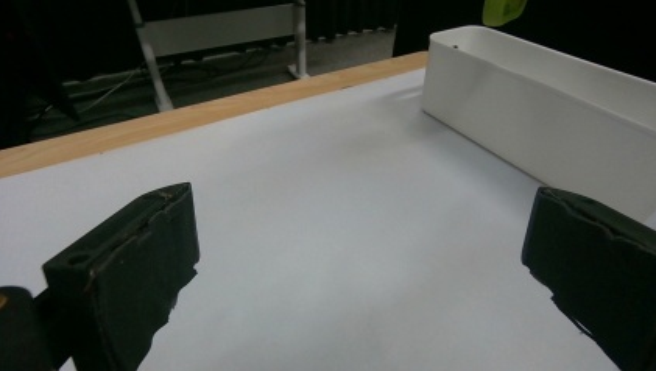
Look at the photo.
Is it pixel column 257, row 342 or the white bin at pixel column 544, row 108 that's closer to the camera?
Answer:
pixel column 257, row 342
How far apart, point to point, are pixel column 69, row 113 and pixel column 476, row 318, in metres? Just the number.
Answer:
1.65
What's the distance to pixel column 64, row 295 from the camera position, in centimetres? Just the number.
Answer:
5
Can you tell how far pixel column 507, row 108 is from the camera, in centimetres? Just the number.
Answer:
34
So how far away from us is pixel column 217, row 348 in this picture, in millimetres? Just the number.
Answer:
218
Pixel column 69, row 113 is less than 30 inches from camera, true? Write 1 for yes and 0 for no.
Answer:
0
